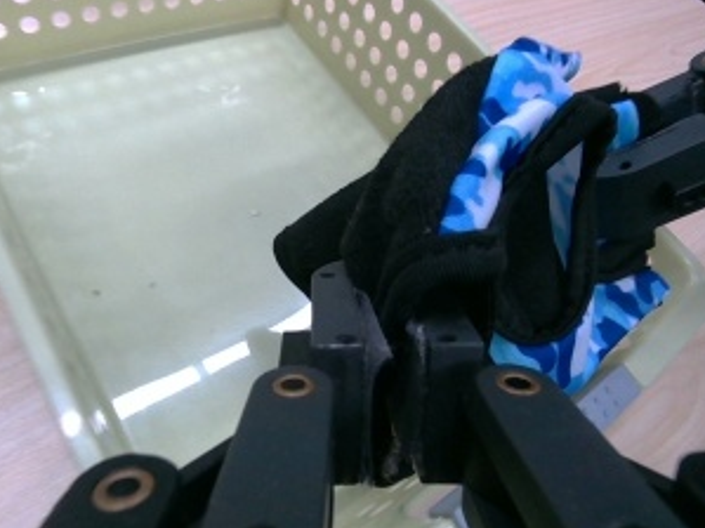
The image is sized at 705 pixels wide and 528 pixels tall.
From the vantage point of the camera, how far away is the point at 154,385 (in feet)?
0.641

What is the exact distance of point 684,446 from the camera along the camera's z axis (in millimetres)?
257

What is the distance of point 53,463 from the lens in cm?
17.3

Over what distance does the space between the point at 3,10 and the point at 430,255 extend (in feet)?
0.832

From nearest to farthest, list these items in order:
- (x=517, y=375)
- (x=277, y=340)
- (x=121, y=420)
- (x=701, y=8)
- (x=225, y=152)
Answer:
(x=517, y=375)
(x=121, y=420)
(x=277, y=340)
(x=225, y=152)
(x=701, y=8)

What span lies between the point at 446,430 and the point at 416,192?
0.039 meters

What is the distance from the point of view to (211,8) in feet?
0.973

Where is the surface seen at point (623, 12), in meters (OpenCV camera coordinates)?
(0.249, -0.232, 0.479)

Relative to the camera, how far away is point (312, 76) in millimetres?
312

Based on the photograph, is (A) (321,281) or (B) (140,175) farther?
(B) (140,175)

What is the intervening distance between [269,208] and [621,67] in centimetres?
34.2

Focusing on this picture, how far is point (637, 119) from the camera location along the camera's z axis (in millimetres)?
129

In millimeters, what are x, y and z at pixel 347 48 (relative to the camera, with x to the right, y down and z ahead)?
(-3, -124, 295)

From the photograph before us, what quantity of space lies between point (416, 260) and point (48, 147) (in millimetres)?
220

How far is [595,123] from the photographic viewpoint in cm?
9.4

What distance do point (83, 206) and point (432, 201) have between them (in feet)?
0.629

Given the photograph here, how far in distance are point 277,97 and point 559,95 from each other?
0.223 m

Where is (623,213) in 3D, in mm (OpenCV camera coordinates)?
(69, -13, 133)

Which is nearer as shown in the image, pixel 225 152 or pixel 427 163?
pixel 427 163

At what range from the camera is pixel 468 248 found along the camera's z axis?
3.27 inches

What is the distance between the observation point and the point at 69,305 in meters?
0.201

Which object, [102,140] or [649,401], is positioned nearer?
[102,140]

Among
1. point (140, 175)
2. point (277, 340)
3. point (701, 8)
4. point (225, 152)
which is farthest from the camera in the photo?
point (701, 8)
